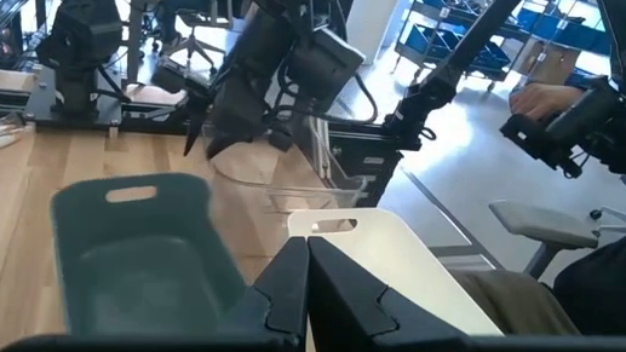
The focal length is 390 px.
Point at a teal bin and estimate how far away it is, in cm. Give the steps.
Location: (150, 278)
Edge pixels: (57, 266), (225, 248)
Size in the image = √((225 - 57)² + (266 - 248)²) = 169 px
Physical size ≈ 15.2 cm
Distance = focal length · physical size / size in the image = 390 · 15.2 / 169 = 35.1 cm
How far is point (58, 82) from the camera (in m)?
0.544
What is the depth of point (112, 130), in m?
0.575
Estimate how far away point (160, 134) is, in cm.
61.9
